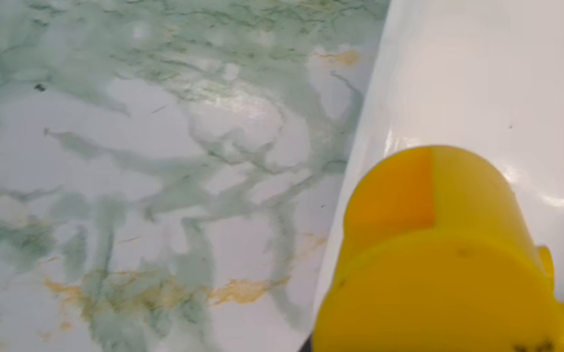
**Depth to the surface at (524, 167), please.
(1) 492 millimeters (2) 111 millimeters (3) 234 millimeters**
(3)

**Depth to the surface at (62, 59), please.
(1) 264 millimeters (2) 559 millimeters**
(1)

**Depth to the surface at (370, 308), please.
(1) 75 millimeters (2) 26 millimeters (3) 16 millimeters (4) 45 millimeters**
(1)

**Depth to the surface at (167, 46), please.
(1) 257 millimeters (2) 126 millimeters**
(1)

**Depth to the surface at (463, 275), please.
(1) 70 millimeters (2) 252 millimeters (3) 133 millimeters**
(1)

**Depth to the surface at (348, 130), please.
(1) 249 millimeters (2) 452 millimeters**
(1)

